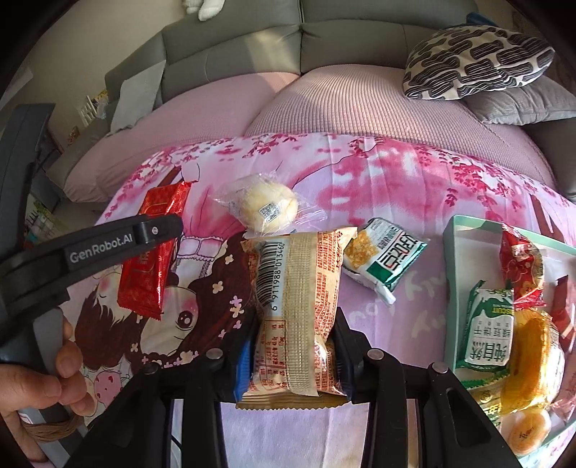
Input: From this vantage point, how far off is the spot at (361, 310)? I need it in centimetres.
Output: 17.1 centimetres
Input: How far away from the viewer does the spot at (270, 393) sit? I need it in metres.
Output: 0.084 metres
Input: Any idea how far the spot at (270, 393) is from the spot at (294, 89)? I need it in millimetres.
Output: 595 millimetres
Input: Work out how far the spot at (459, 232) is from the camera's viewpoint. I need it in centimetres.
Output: 17.4 centimetres
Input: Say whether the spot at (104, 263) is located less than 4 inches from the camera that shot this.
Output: yes
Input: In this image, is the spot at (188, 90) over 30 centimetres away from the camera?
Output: yes
